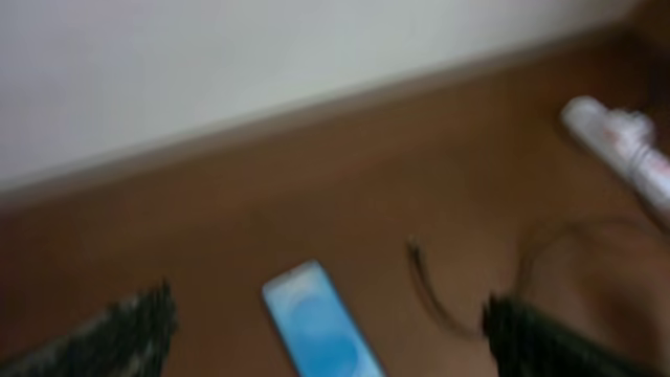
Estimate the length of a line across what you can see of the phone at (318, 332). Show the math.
True size ≈ 7.5 cm
Edge pixels: (289, 350), (349, 315)
Size in the image = √((349 - 289)² + (350 - 315)²) = 69 px
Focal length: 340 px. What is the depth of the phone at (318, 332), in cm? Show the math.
Distance = focal length × true size / size in the image = 340 × 7.5 / 69 = 37.0 cm
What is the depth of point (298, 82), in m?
0.524
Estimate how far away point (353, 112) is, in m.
0.590
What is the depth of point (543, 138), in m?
0.582
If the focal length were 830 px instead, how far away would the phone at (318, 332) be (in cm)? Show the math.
Distance = focal length × true size / size in the image = 830 × 7.5 / 69 = 90.2 cm
